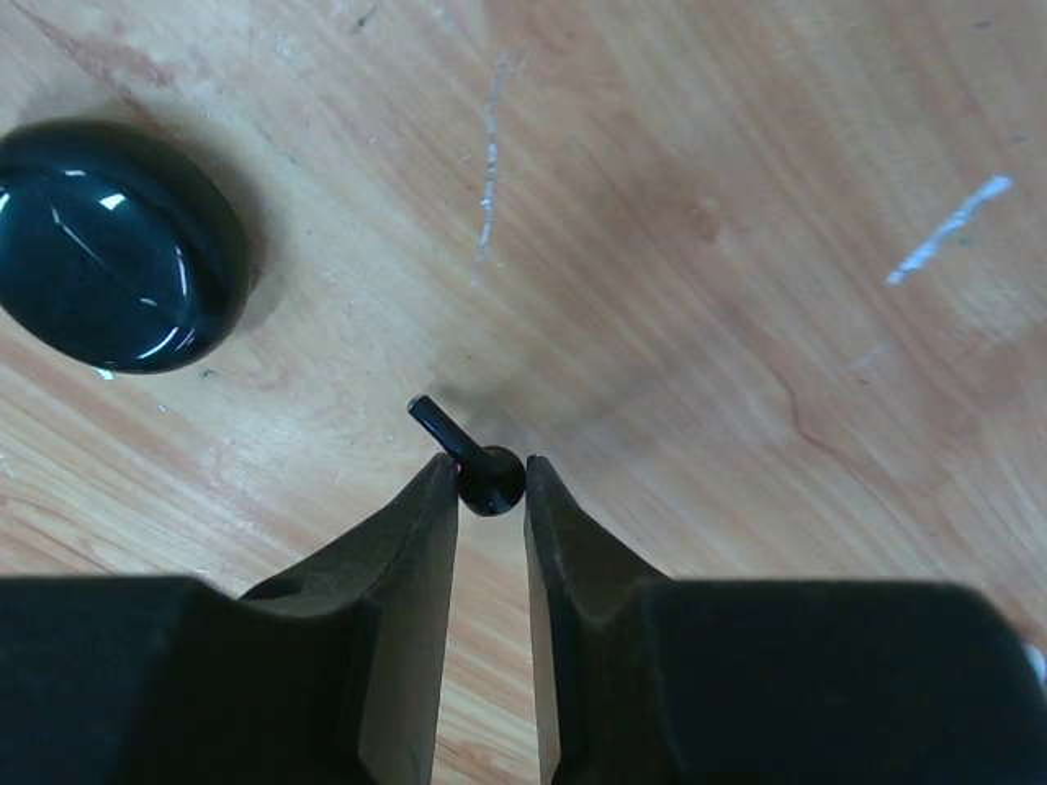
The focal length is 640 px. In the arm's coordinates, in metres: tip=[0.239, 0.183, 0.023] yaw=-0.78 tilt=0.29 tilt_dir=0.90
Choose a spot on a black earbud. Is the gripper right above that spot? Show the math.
Black earbud: at (473, 455)
Where the gripper would land: (491, 471)
Error right in the image ~ -0.004 m
Error up in the image ~ 0.006 m
Image right, in the arm's axes = (cos(yaw), sin(yaw)) = (cos(-0.78), sin(-0.78)) = (0.711, -0.703)
Image up, in the arm's axes = (-sin(yaw), cos(yaw)) = (0.703, 0.711)
Move = error right * image right + error up * image up = -0.004 * (0.711, -0.703) + 0.006 * (0.703, 0.711) = (0.001, 0.007) m
Target = tip + move = (0.239, 0.183) + (0.001, 0.007) = (0.240, 0.190) m
Distance to move = sqrt(0.001**2 + 0.007**2) = 0.007 m
Lined up (within 0.02 m)? 0.007 < 0.02, so yes
